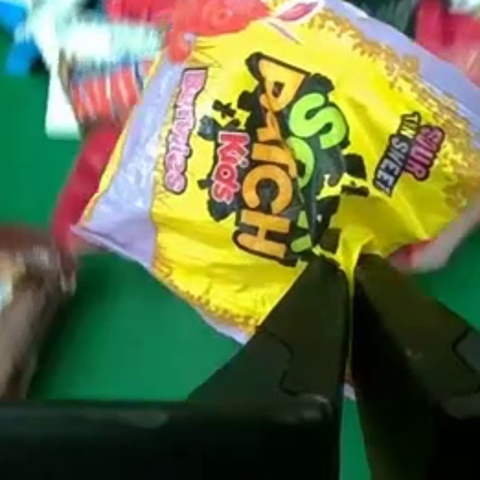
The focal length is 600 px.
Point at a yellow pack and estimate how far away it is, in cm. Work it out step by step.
Position in the image: (311, 144)
Endpoints: (207, 313), (371, 19)
Size in pixels = √((371 − 207)² + (313 − 19)²) = 337 px
Actual size ≈ 6.3 cm
Distance from the camera = focal length × actual size / size in pixels = 600 × 6.3 / 337 = 11.2 cm
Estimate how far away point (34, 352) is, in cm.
16.7
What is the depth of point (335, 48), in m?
0.110
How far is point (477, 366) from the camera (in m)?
0.064
